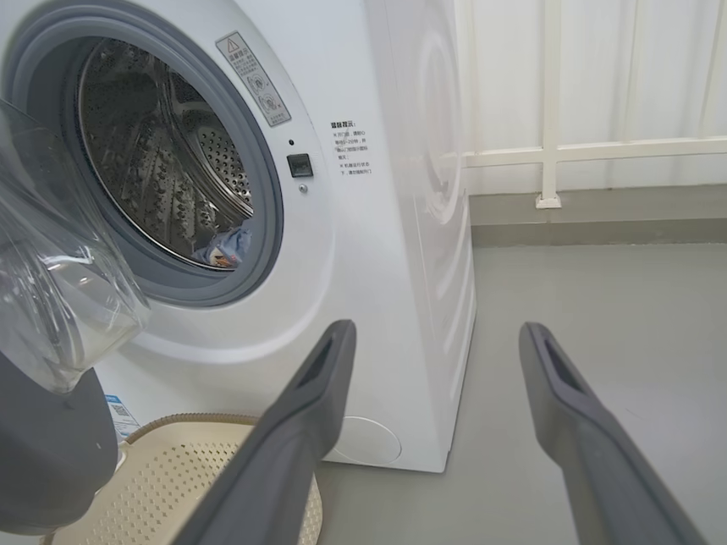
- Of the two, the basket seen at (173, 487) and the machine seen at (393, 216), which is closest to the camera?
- The machine is in front.
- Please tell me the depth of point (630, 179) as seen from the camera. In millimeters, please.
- I'd say 1041 millimeters.
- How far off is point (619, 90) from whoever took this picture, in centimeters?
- Roughly 92 centimeters.
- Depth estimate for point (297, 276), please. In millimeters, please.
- Roughly 464 millimeters from the viewpoint.
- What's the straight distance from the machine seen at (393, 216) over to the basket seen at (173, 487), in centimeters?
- I'd say 52 centimeters.
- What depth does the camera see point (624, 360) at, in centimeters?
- It's 64 centimeters away.
